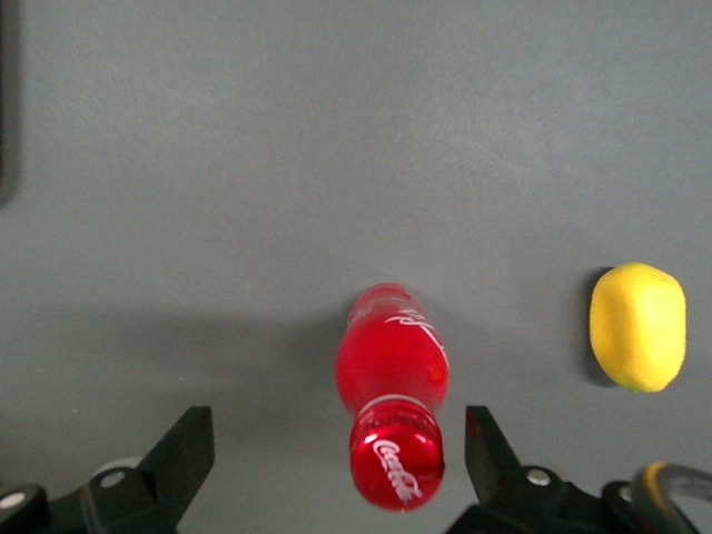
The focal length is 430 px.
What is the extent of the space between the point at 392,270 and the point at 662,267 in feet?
0.62

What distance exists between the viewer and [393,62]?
28.4cm

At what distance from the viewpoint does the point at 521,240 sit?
29.5cm

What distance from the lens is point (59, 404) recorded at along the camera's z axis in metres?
0.31

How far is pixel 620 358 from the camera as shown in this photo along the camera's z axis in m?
0.27

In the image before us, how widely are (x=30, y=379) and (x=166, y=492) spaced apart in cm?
27.6

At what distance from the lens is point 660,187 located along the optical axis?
29.1 cm

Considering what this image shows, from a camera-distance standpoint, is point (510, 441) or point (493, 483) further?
point (510, 441)

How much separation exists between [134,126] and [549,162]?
0.28 meters

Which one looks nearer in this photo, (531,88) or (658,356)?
(658,356)

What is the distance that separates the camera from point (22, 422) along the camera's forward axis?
0.31 m

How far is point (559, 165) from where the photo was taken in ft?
0.95

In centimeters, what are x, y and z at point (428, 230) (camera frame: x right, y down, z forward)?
(4.7, -2.5, 29.5)

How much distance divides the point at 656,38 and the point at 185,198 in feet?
1.09

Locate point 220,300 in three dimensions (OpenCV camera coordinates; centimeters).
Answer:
(-9.8, 2.3, 30.0)

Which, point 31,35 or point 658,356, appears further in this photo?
point 31,35

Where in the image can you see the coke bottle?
[389,392]

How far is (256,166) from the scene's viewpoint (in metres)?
0.29
